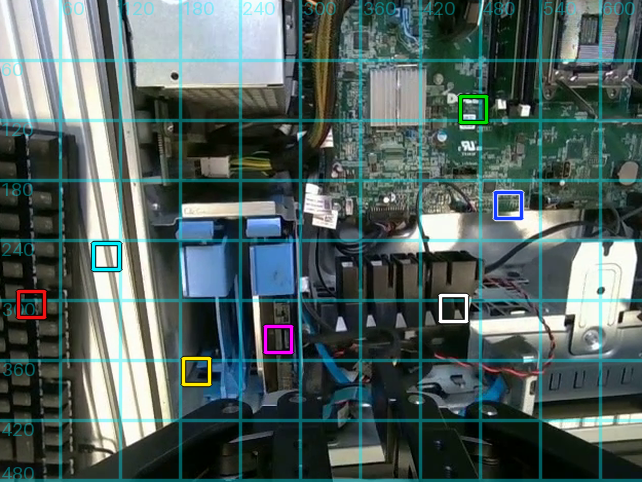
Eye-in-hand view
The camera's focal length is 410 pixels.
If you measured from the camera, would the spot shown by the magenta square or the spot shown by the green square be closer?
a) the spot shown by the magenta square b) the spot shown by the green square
a) the spot shown by the magenta square
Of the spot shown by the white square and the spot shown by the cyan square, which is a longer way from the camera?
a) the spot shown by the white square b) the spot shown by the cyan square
b) the spot shown by the cyan square
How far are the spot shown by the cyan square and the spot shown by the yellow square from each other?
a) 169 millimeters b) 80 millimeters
a) 169 millimeters
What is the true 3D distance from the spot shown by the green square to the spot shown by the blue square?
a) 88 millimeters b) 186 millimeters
a) 88 millimeters
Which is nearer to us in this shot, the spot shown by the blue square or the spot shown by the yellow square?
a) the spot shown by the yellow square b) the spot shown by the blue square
a) the spot shown by the yellow square
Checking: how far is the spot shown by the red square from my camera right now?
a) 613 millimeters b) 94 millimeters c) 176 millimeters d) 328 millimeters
d) 328 millimeters
